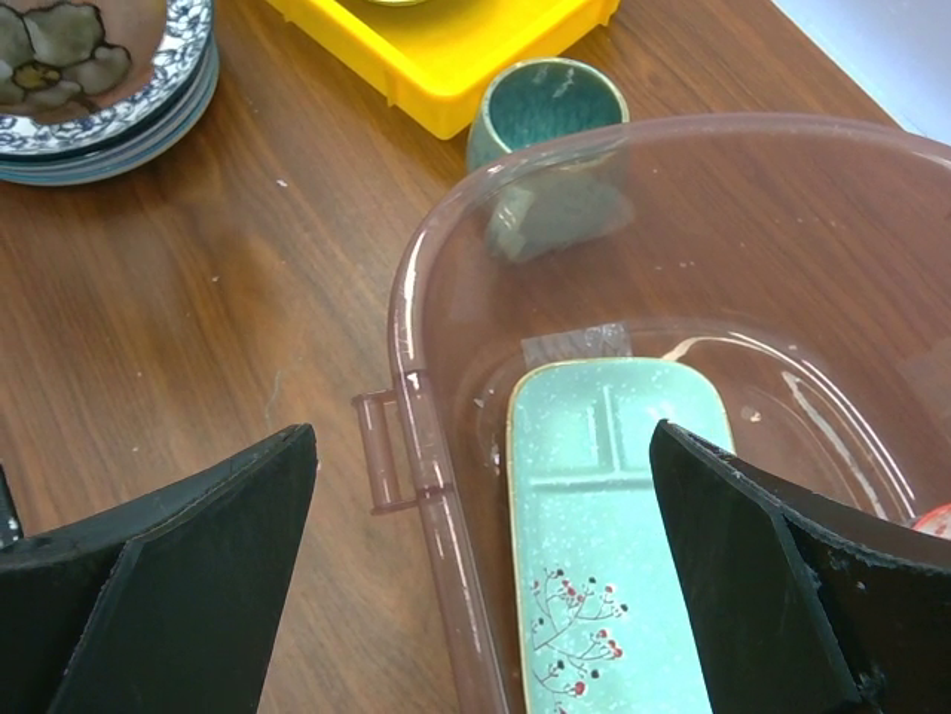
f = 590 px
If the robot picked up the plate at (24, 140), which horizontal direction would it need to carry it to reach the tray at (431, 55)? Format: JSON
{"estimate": "right"}
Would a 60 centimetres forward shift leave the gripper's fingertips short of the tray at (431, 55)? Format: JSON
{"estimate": false}
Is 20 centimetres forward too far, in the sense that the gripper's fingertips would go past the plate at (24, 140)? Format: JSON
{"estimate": false}
